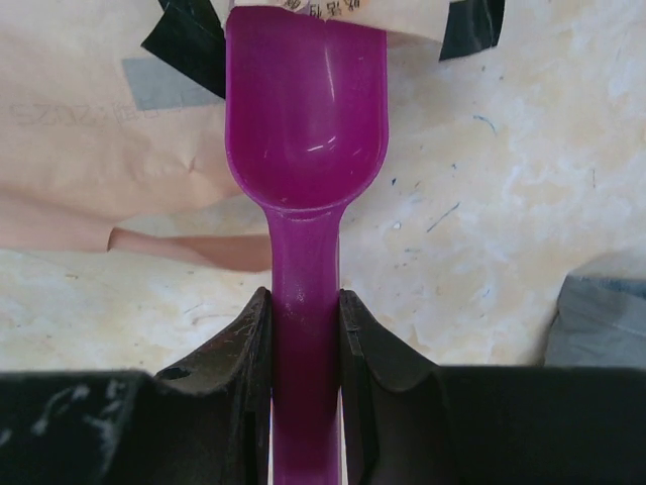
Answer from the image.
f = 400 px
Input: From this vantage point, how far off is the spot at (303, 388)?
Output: Estimated at 5.1 in.
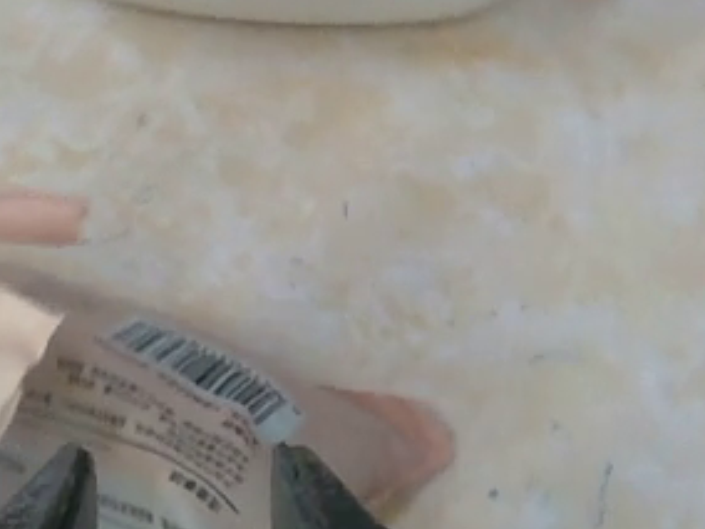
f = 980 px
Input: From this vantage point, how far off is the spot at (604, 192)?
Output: Estimated at 16.3 in.
